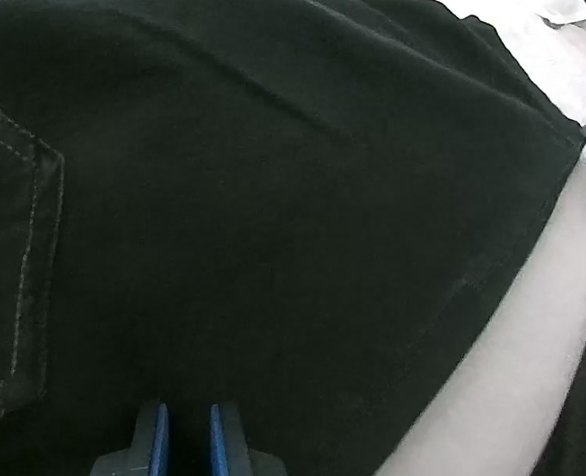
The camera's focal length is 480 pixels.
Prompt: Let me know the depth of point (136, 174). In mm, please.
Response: That's 155 mm.

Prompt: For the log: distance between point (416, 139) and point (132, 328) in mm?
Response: Just about 171 mm.

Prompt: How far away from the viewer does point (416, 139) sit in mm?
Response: It's roughly 240 mm from the lens.

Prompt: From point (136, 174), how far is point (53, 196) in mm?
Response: My estimate is 30 mm.

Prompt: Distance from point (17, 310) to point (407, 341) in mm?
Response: Straight line: 145 mm.

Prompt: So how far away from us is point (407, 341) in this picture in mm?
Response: 189 mm or so.

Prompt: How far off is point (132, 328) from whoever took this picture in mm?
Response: It's 138 mm away.

